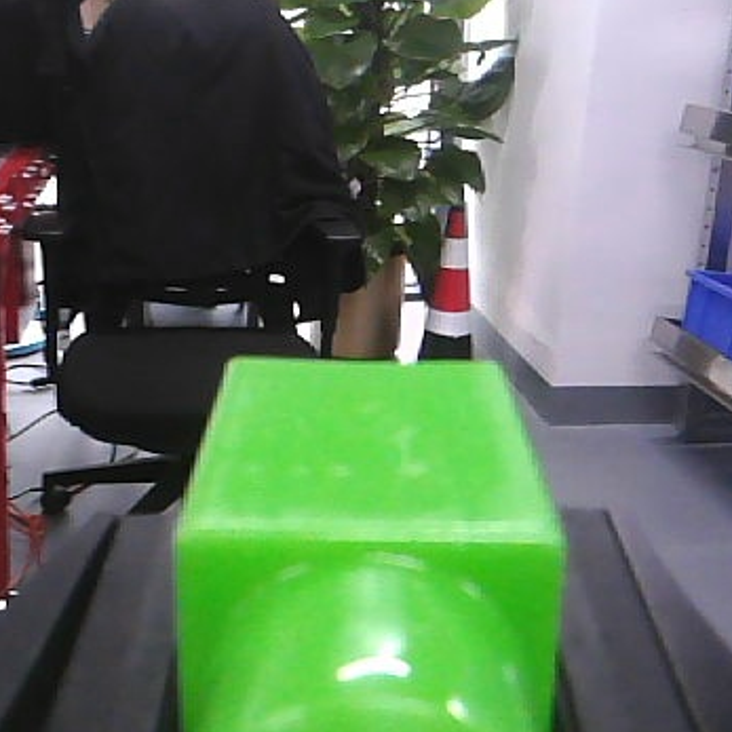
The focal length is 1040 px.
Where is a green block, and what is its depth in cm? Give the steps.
Position in the image: (368, 498)
Endpoints: (175, 596), (561, 599)
Apparent size = √((561 - 175)² + (599 - 596)²) = 386 px
True size ≈ 3.1 cm
Distance from the camera = focal length · true size / apparent size = 1040 · 3.1 / 386 = 8.4 cm
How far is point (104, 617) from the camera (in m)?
0.09
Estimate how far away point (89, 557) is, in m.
0.10
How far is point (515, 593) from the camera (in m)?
0.08
